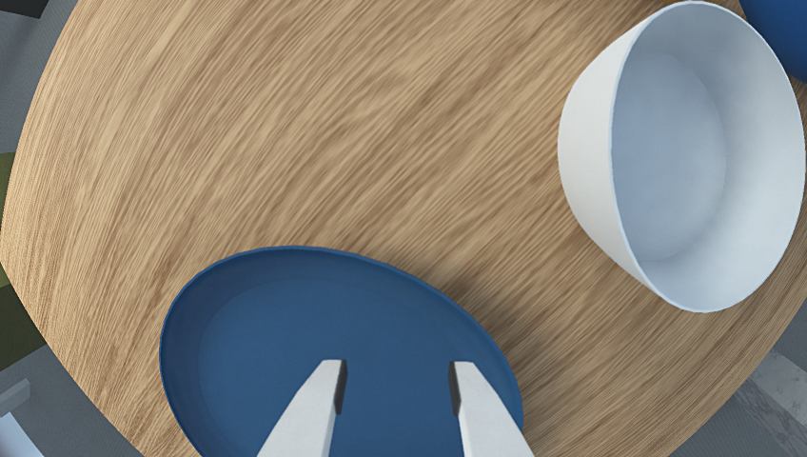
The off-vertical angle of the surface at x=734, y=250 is 4°.
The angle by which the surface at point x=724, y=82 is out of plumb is 6°.
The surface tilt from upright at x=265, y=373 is 90°.
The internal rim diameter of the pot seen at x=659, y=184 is 13.5 centimetres.
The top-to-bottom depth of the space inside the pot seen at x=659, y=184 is 6.4 centimetres.
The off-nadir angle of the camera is 12°.
